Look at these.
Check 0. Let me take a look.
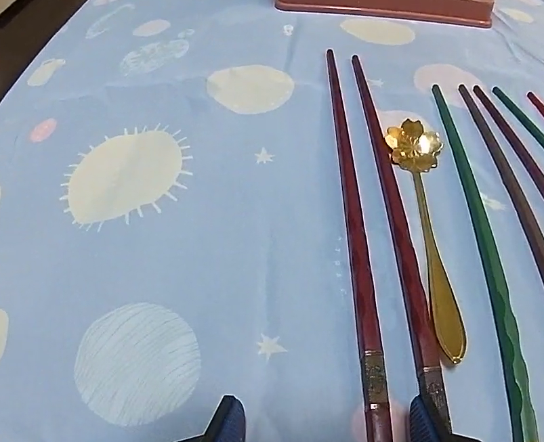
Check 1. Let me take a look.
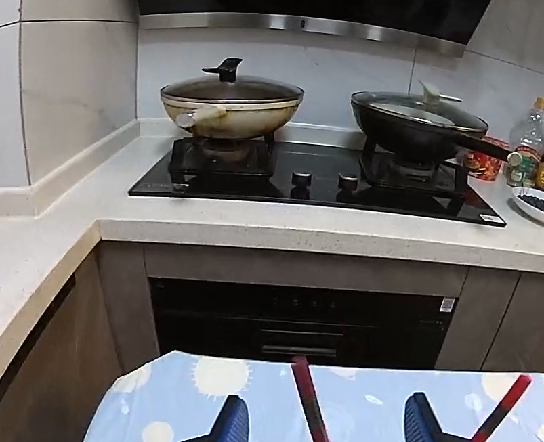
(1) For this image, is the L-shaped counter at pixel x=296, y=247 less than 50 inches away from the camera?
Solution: Yes
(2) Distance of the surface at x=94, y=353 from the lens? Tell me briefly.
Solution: Looks like 27.8 inches.
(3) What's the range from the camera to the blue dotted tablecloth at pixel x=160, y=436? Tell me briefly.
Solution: 14.5 inches, roughly.
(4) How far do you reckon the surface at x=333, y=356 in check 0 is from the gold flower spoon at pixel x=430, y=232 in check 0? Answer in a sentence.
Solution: They're about 2.7 inches apart.
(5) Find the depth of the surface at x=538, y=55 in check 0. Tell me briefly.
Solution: About 10.7 inches.
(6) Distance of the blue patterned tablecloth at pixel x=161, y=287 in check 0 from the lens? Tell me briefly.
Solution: 6.1 inches or so.
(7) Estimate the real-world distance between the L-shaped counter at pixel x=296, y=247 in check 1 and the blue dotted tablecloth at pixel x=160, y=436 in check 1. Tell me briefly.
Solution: About 15.7 inches.
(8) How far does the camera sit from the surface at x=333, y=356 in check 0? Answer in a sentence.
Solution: The surface at x=333, y=356 in check 0 sits about 5.3 inches away.
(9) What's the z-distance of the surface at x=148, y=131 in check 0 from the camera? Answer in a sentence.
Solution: It's roughly 8.5 inches from the lens.
